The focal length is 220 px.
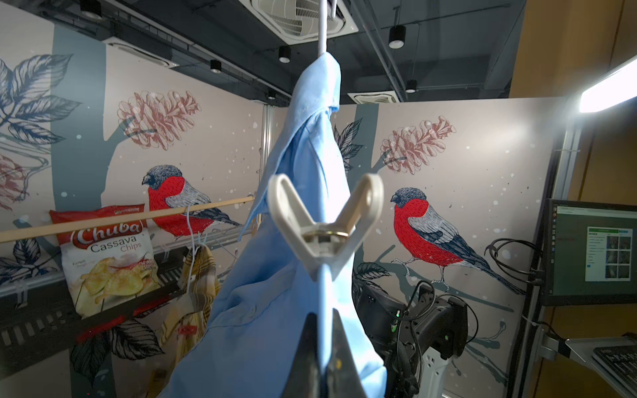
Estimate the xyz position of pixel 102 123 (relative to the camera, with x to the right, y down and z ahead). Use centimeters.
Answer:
(-54.6, -16.8, 56.6)

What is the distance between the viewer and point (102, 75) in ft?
1.81

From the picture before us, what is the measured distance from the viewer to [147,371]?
73.7 cm

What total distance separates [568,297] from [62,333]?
1047mm

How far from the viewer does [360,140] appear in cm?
86.3

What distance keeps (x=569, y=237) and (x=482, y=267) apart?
0.25m

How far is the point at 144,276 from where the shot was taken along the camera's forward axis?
56.1 cm

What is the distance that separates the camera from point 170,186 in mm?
734

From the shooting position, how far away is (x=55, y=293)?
1.602 feet

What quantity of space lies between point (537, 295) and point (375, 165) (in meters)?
0.58

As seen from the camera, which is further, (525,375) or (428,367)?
(525,375)

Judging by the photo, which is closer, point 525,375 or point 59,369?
point 59,369

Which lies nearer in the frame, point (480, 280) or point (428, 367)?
point (428, 367)

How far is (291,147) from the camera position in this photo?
15.3 cm

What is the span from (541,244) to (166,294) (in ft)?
3.37

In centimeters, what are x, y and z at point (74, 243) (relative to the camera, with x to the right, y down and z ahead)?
(-54.8, 10.3, 50.4)

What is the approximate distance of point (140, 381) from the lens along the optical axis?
2.364 ft
